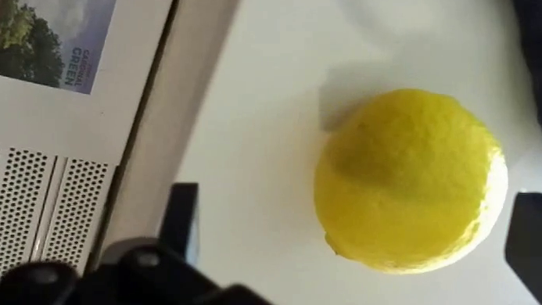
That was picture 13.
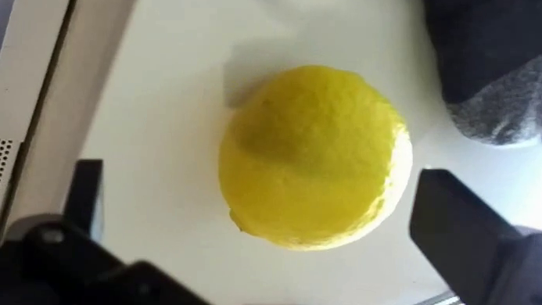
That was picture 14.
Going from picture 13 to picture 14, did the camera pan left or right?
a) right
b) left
a

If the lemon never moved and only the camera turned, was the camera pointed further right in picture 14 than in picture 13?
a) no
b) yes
b

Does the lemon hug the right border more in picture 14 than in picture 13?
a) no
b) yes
a

